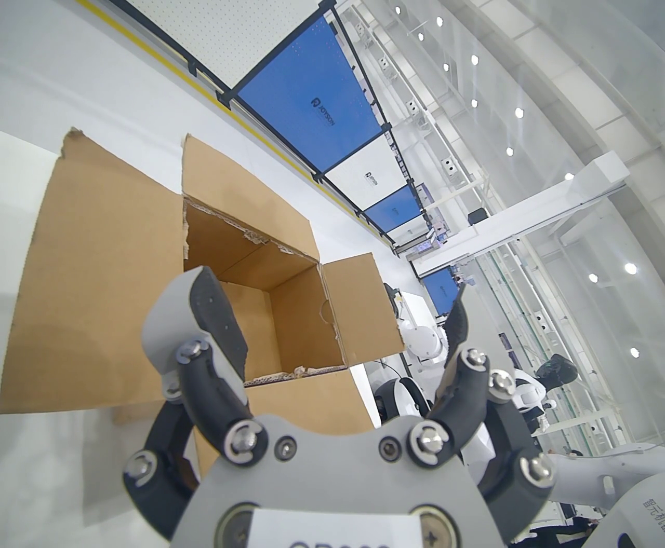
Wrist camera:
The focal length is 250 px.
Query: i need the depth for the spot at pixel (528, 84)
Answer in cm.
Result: 487.3cm
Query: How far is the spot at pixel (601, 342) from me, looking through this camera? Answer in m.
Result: 5.060m
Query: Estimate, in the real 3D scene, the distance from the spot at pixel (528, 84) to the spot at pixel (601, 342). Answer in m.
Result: 5.847m
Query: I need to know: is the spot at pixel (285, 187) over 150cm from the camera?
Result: yep
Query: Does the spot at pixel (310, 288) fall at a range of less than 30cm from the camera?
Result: nope
